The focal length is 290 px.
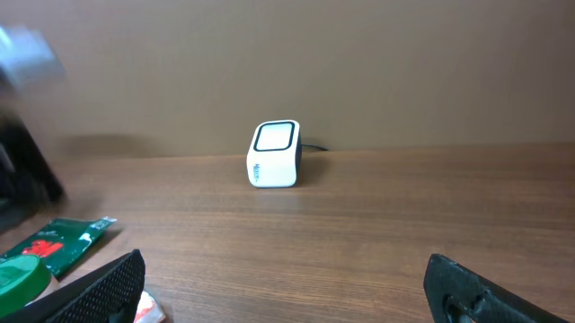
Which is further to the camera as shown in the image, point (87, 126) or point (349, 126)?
point (87, 126)

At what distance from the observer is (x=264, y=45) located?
58.1cm

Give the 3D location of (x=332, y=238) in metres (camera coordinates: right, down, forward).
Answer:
(0.064, 0.103, 0.386)

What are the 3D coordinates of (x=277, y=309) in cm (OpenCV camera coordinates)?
(-0.8, 15.4, 29.9)

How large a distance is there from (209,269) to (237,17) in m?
0.465

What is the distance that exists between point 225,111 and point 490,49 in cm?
52.5

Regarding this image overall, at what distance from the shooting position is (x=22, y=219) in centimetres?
57.0

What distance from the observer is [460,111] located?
0.546 meters

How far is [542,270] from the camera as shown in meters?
0.294

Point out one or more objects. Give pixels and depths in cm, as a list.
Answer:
- scanner [274,166]: 51.2 cm

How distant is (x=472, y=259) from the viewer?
12.55 inches

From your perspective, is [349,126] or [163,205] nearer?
[163,205]

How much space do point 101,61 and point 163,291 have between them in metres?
0.597

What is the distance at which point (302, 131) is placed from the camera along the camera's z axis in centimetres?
64.4

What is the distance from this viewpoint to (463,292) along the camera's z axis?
75 millimetres

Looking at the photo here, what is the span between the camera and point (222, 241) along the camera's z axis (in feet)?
1.354

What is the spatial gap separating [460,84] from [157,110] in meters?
0.658
